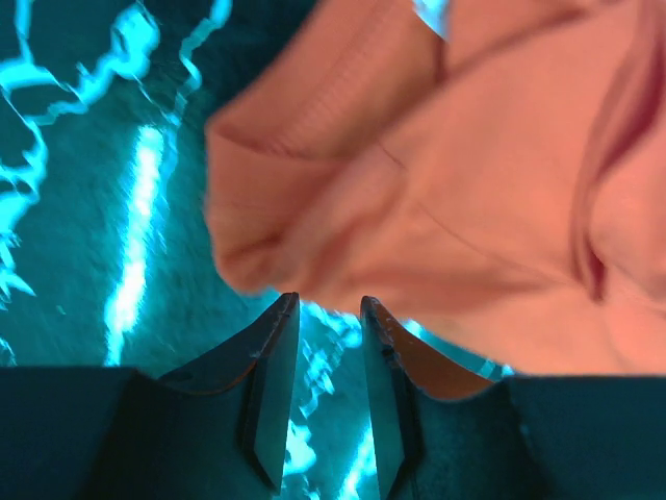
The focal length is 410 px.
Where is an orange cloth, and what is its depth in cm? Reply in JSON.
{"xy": [472, 182], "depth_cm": 16.7}
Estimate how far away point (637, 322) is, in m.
0.206
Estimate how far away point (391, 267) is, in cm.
17.7
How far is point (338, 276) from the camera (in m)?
0.169
